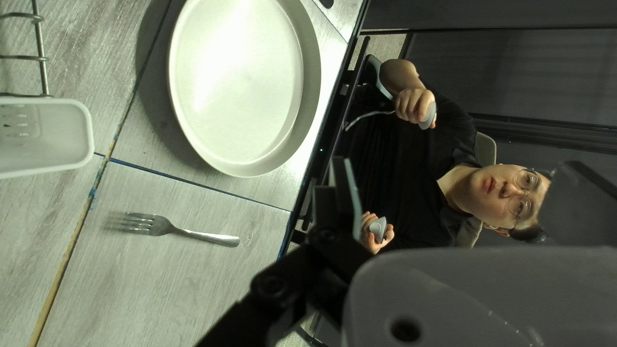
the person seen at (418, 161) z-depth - 86.2cm
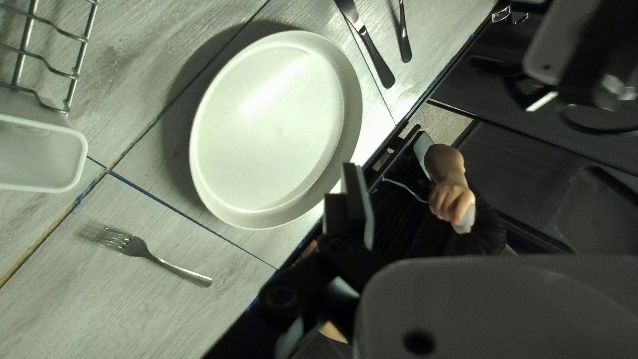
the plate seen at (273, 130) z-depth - 45.1cm
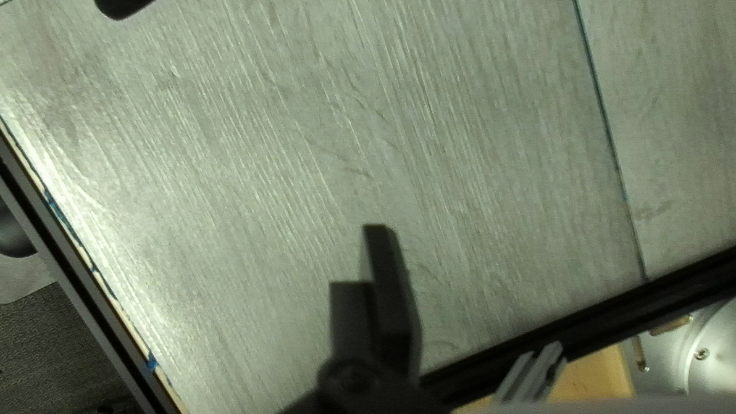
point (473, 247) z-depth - 42.1cm
